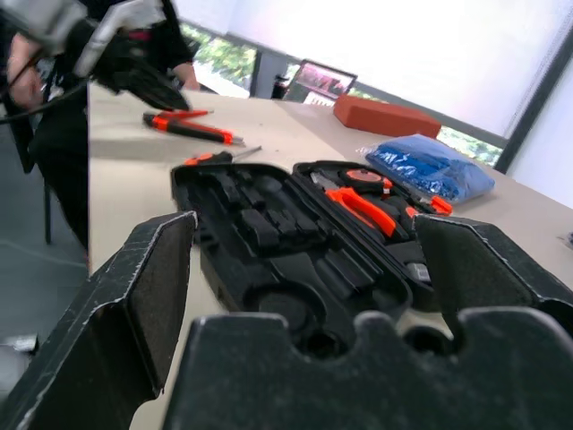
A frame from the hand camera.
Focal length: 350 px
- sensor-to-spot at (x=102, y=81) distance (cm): 38.2
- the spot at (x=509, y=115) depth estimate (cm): 81.8
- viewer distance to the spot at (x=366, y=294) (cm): 27.8
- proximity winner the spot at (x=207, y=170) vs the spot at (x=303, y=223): spot at (x=303, y=223)
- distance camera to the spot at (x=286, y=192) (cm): 39.7
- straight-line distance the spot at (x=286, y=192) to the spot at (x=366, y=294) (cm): 16.0
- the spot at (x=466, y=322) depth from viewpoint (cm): 5.0
